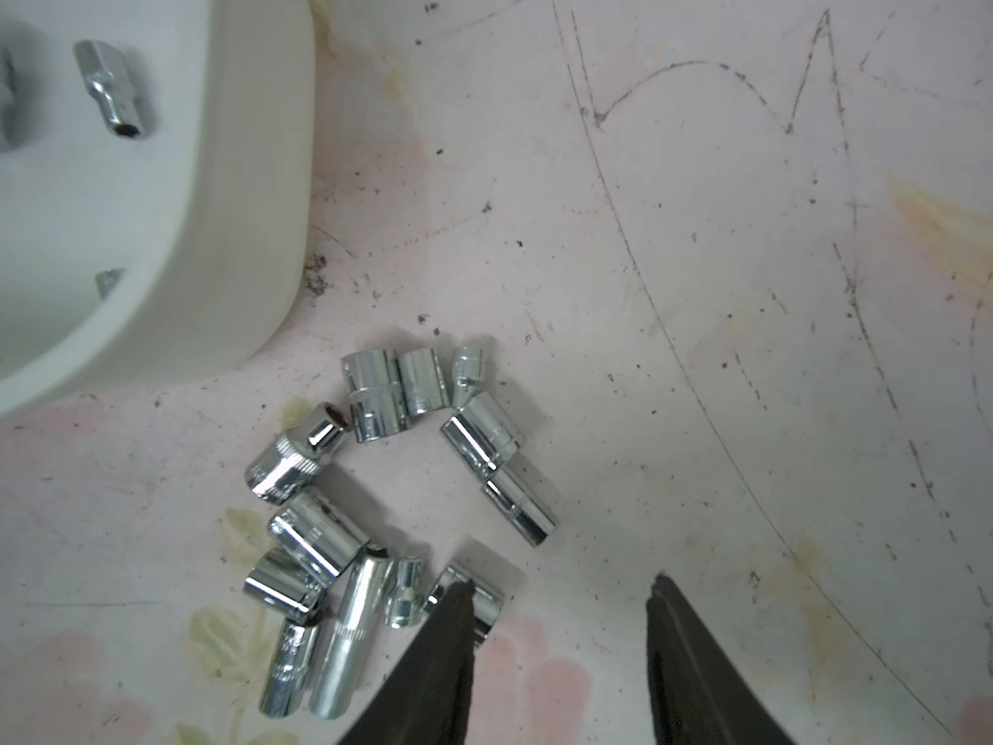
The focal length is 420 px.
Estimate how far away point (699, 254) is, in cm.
15.1
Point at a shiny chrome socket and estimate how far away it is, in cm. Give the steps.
Pixel: (370, 368)
Edge pixels: (367, 351), (384, 436)
Apparent size = sqrt((384 - 367)^2 + (436 - 351)^2) = 87 px
Real size ≈ 2.5 cm
Depth = focal length * real size / apparent size = 420 * 2.5 / 87 = 12.1 cm
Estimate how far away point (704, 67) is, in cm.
15.6
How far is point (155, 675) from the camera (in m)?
0.13
